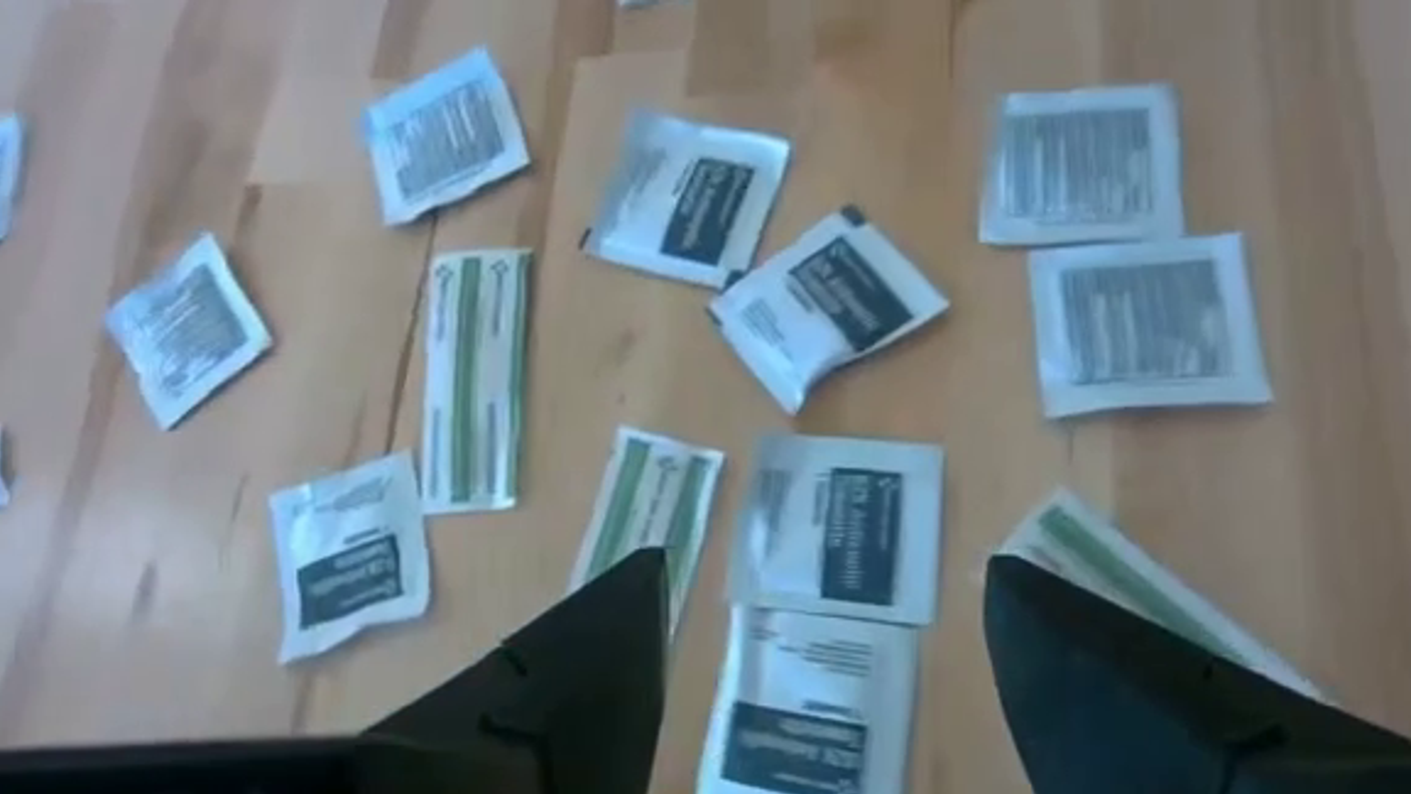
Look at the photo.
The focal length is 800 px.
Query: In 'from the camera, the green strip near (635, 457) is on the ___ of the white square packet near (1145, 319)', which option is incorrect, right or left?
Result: Right.
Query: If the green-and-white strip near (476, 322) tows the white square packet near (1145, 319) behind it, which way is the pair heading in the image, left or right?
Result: Left.
